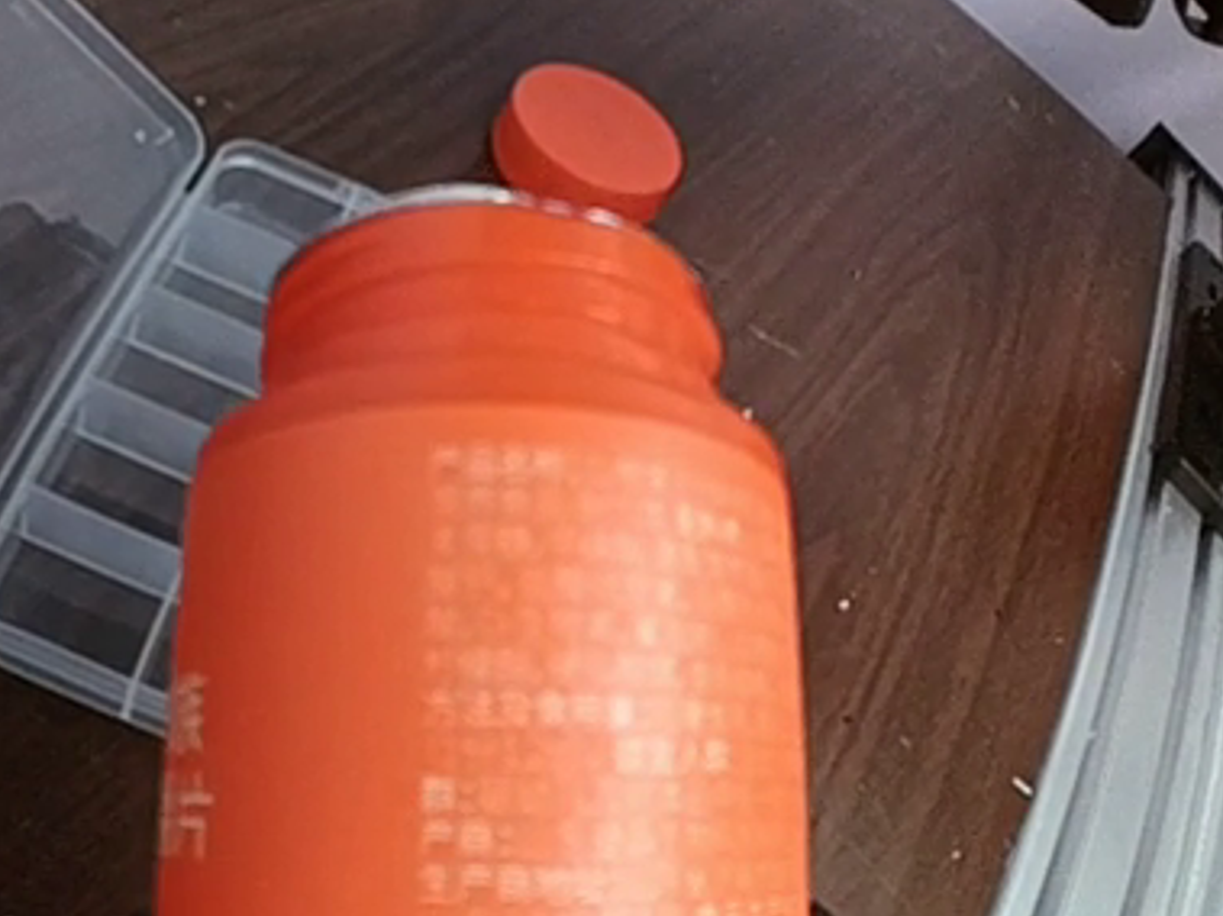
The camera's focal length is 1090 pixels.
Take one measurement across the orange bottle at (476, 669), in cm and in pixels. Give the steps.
Actual size ~ 4.6 cm
Edges: (175, 669), (798, 669)
Size in pixels = 798 - 175 = 623 px
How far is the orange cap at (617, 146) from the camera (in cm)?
30.3
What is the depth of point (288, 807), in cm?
6.4
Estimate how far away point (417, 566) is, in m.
0.068
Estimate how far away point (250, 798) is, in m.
0.066
